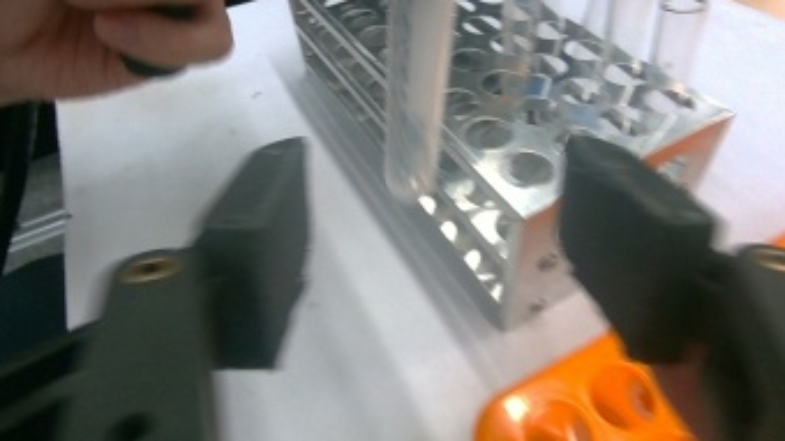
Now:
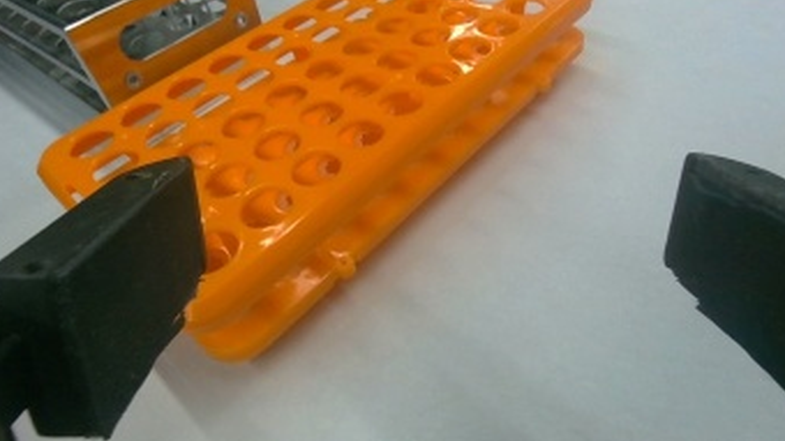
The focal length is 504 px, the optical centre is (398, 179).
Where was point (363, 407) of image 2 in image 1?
out of view
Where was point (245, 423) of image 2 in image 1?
out of view
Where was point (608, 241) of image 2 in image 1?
out of view
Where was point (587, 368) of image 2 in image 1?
out of view
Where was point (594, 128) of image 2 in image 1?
out of view
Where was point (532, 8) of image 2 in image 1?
out of view
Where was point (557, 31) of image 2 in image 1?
out of view
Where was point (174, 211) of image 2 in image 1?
on the gripper
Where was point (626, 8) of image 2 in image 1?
out of view
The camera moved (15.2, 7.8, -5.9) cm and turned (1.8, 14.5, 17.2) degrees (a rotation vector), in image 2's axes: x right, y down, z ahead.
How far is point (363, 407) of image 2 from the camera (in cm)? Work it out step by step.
Match in image 1: out of view, so can't triangulate
Estimated depth ≈ 16.4 cm
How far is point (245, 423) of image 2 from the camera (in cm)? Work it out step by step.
Match in image 1: out of view, so can't triangulate
Estimated depth ≈ 16.5 cm
